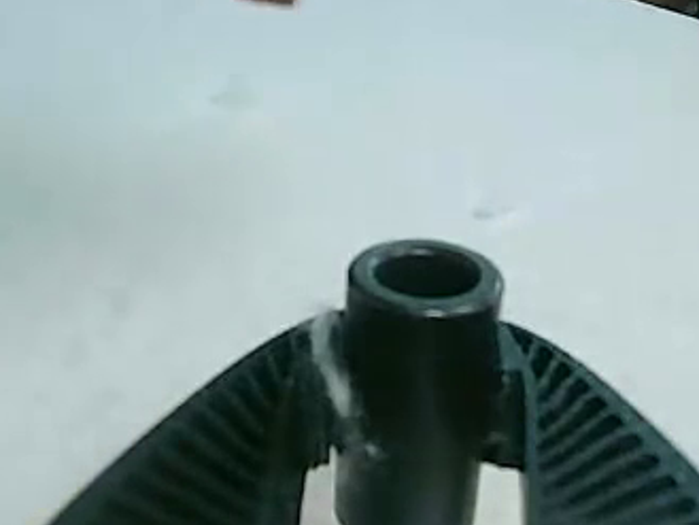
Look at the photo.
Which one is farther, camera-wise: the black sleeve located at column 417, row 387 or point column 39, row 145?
point column 39, row 145

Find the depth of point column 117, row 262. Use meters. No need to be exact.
0.33 meters

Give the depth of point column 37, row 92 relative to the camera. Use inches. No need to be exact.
16 inches

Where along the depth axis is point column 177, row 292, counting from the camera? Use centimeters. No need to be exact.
32 centimeters

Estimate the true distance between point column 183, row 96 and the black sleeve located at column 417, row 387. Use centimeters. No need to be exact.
31 centimeters

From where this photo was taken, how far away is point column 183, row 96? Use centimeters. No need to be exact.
41 centimeters

